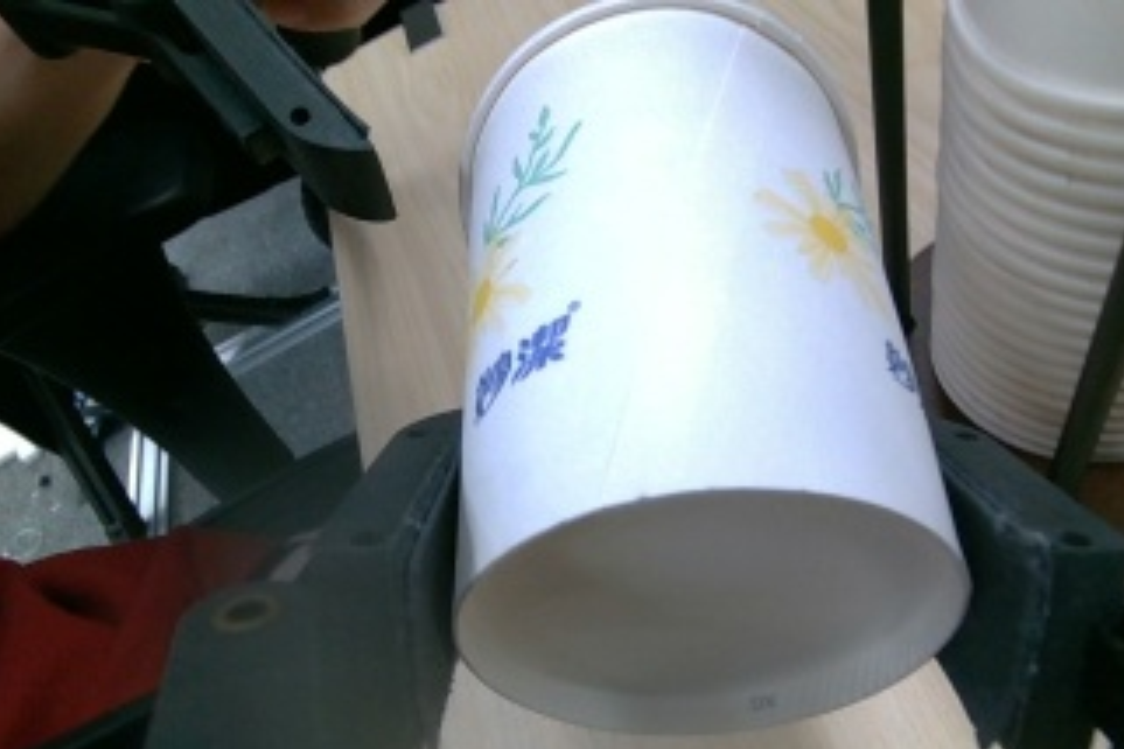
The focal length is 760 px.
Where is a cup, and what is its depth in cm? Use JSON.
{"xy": [698, 400], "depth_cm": 5.8}
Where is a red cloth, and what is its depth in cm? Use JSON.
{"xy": [29, 645], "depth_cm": 27.5}
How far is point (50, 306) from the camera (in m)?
0.378
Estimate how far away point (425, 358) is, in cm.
28.6
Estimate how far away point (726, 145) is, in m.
0.079
